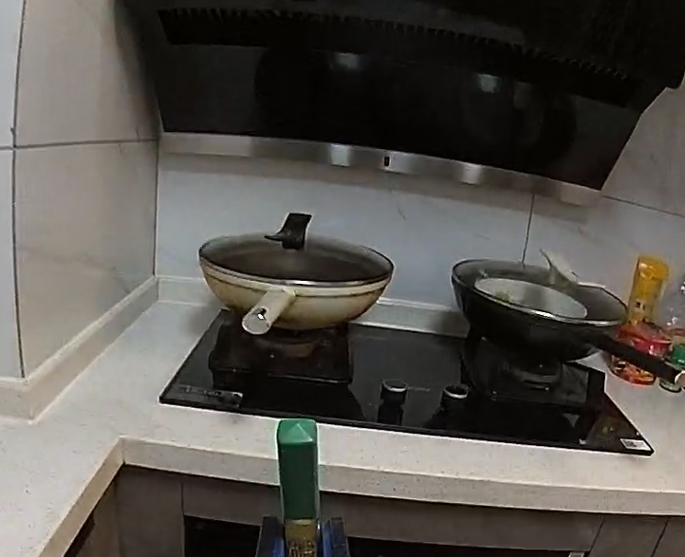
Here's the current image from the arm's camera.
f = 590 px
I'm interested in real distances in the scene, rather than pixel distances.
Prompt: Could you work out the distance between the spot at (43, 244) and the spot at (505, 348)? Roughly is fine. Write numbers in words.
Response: Seventy-four centimetres.

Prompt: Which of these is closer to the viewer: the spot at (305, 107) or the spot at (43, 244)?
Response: The spot at (43, 244).

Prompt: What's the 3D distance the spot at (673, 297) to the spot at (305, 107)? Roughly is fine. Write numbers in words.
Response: Ninety-one centimetres.

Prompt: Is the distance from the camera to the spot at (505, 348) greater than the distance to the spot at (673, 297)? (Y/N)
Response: N.

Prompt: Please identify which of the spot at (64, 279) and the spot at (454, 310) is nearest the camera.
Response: The spot at (64, 279).

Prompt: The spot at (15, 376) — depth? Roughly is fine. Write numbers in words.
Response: Sixty-eight centimetres.

